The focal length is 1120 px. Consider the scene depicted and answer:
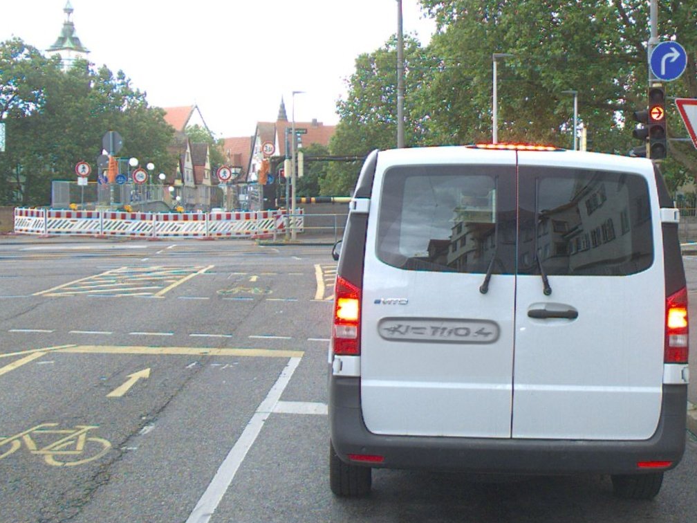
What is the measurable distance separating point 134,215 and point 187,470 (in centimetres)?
4062

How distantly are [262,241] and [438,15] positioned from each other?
40.4ft

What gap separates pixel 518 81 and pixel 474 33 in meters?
5.42

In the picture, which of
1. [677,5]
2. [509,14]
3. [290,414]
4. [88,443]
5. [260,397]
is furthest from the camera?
[677,5]

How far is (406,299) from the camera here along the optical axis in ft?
17.3

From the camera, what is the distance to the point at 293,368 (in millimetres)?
11082

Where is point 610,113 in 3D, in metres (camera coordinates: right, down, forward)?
(11.44, -6.13, 47.84)

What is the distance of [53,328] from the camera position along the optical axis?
45.6 feet

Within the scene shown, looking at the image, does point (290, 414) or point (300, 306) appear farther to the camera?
point (300, 306)

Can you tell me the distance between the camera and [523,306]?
540 cm

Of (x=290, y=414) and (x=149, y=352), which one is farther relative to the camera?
(x=149, y=352)

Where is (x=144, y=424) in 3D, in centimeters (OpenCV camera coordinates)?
(-147, 113, 834)

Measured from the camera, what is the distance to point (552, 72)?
137 ft

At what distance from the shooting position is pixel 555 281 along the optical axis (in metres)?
5.35

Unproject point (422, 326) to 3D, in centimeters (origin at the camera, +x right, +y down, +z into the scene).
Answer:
(36, 30, 542)

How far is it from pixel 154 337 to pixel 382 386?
8135 mm

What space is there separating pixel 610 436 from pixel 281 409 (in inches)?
154

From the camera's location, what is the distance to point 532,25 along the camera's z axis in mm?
41431

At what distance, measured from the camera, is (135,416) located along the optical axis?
8648 mm

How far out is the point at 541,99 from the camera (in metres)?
50.0

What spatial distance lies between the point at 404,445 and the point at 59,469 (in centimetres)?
249

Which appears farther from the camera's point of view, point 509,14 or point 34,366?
point 509,14

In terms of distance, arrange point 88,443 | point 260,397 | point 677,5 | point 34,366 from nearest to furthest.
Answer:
point 88,443, point 260,397, point 34,366, point 677,5
